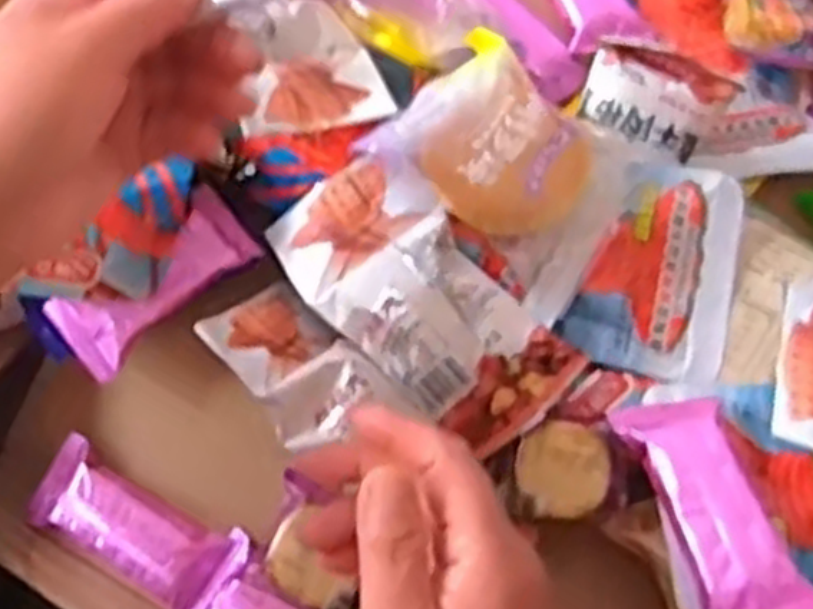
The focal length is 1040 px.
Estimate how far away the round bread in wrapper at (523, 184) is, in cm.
47.3
